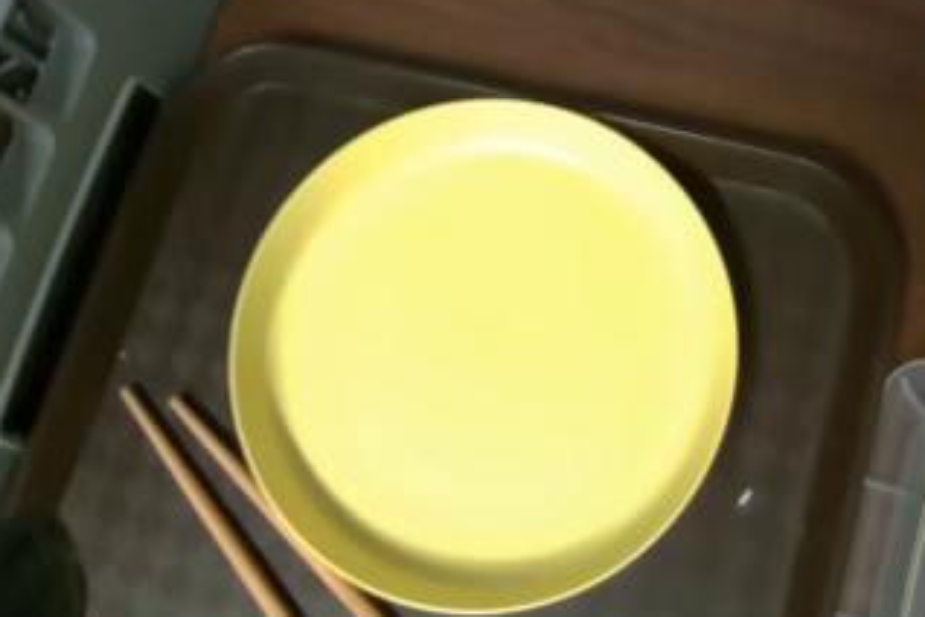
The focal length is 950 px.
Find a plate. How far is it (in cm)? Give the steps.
Pixel: (481, 350)
Opposite edges: (300, 539), (666, 172)
Apparent size = √((666 − 300)² + (539 − 172)²) = 518 px
Real size ≈ 18.5 cm
Distance from the camera = focal length × real size / apparent size = 950 × 18.5 / 518 = 33.9 cm
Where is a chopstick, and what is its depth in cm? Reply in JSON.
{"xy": [242, 560], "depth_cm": 34.6}
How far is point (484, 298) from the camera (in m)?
0.360
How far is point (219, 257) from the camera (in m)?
0.381
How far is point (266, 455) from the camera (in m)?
0.345
